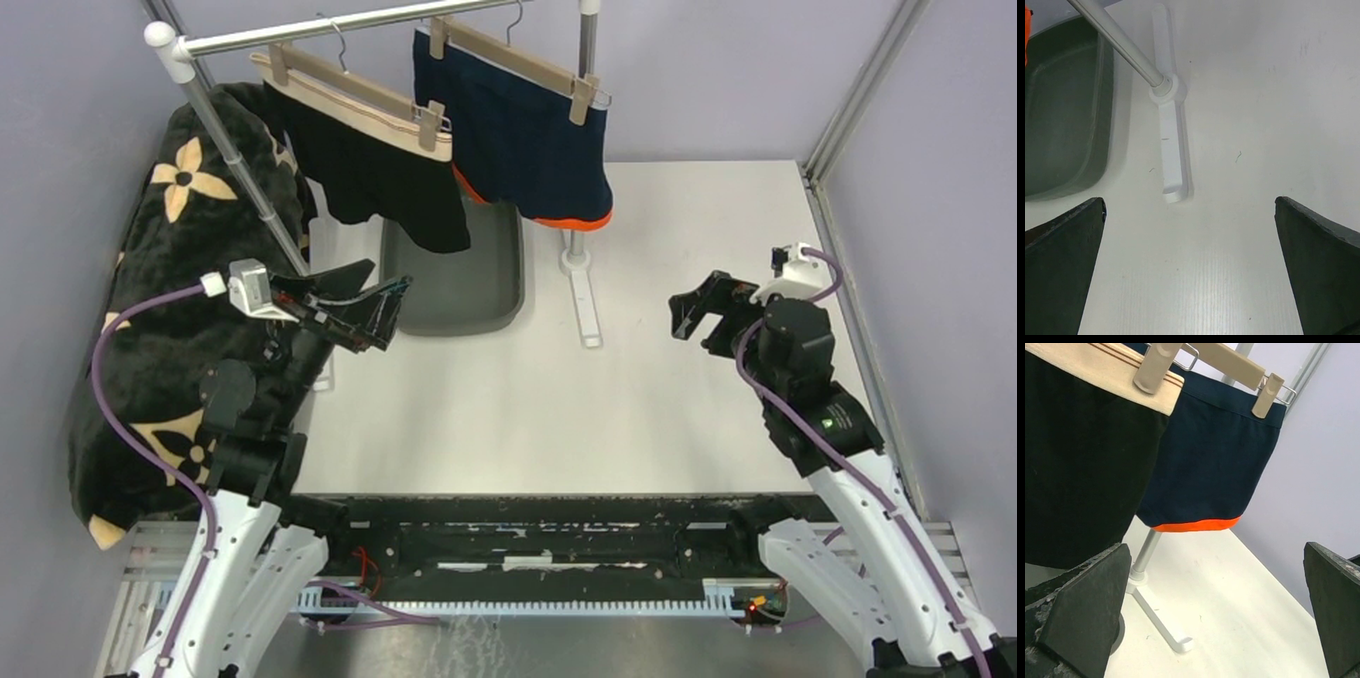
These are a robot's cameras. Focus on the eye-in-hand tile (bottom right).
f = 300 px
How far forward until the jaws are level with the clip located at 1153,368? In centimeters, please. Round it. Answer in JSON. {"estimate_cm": 17}
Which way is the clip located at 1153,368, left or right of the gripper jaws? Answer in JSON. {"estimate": "left"}
